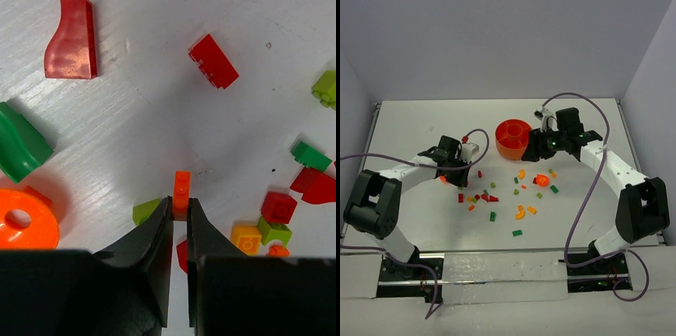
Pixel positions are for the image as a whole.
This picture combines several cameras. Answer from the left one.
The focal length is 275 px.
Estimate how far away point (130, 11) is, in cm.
12.4
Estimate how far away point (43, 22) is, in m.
0.120
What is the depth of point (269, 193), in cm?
17.3
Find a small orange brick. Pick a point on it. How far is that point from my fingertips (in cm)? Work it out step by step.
Where the fingertips would meet: at (180, 202), depth ≈ 14.9 cm
Small orange brick: at (181, 188), depth ≈ 13.6 cm
Ahead = object depth − fingertip depth = 13.6 − 14.9 = -1.3 cm
Right of the fingertips ≈ 0.1 cm
Down from the fingertips ≈ -0.9 cm
Distance = √(ahead² + right² + down²) = √((-1.3)² + 0.1² + (-0.9)²) = 1.6 cm
